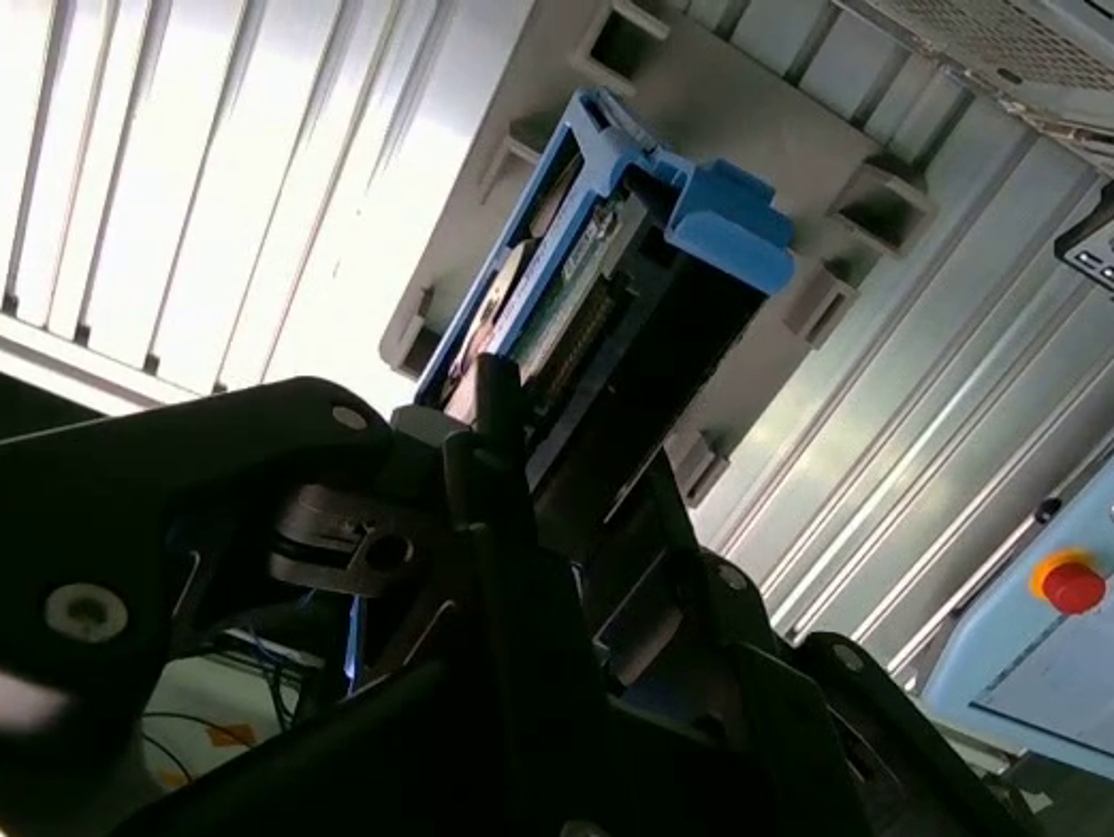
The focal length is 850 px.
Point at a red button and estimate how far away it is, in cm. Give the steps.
Pixel: (1074, 588)
Edges: (1054, 567), (1093, 607)
Apparent size = √((1093 - 1054)² + (607 - 567)²) = 56 px
Actual size ≈ 3.0 cm
Depth = focal length · actual size / apparent size = 850 · 3.0 / 56 = 45.5 cm
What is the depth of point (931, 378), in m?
0.47
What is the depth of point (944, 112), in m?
0.40
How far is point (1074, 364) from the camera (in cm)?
46.6
